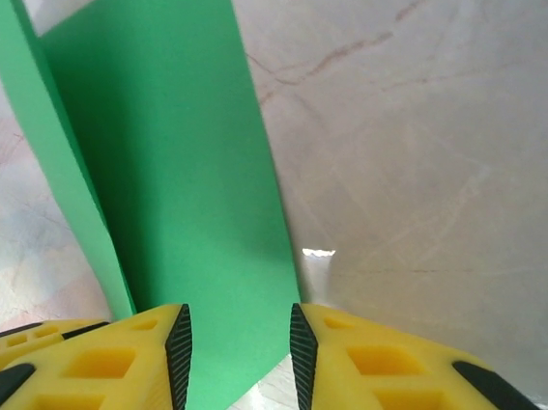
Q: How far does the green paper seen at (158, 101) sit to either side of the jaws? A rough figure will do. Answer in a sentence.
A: That's 2 cm left.
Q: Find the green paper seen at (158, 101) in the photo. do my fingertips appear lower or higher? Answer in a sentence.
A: The fingertips are lower in the photo.
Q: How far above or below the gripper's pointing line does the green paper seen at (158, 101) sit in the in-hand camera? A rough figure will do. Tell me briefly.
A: 4 cm up relative to the gripper axis.
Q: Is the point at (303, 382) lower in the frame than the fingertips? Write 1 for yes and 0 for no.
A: 1.
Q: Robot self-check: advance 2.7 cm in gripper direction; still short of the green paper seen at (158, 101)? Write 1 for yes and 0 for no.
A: 1
